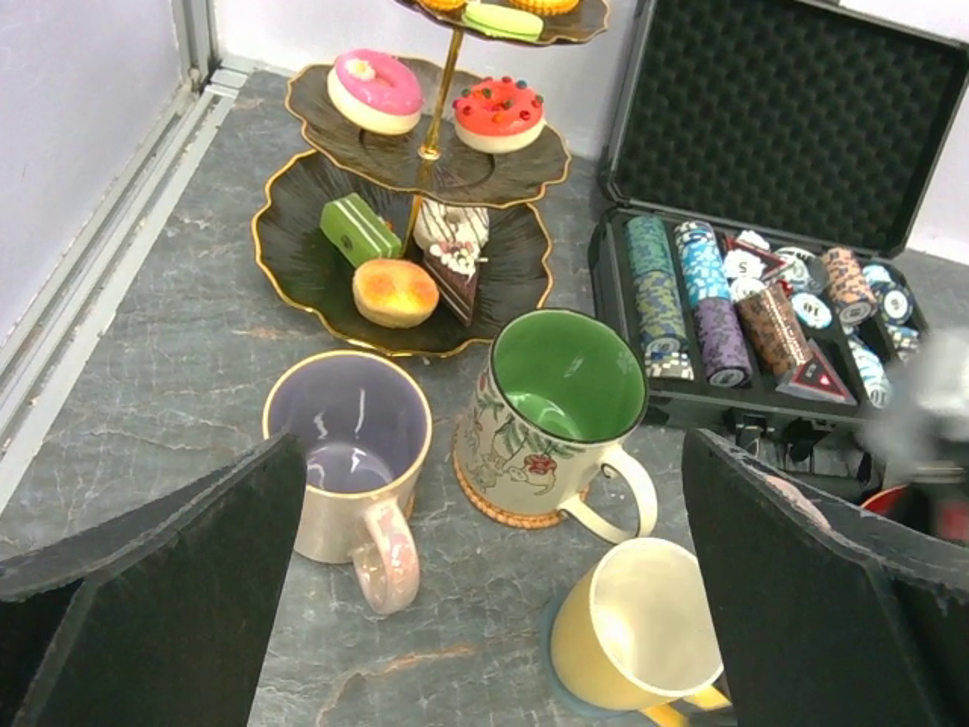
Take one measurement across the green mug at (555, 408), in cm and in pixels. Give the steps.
Real span ≈ 15.3 cm
Edges: (555, 309), (555, 523)
Span in the image = 523 - 309 = 214 px
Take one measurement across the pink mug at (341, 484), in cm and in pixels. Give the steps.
Real span ≈ 12.7 cm
Edges: (335, 563), (354, 351)
Span in the image = √((354 - 335)² + (563 - 351)²) = 213 px
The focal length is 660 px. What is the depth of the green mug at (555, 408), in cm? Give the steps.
Depth = focal length × real span / span in the image = 660 × 15.3 / 214 = 47.2 cm
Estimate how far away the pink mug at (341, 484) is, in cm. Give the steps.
Depth = focal length × real span / span in the image = 660 × 12.7 / 213 = 39.4 cm
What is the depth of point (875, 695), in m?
0.073
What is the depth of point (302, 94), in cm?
44.7
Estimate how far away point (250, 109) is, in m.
0.642
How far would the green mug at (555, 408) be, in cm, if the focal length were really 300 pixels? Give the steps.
Depth = focal length × real span / span in the image = 300 × 15.3 / 214 = 21.4 cm
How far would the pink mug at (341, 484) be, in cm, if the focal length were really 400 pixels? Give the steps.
Depth = focal length × real span / span in the image = 400 × 12.7 / 213 = 23.8 cm
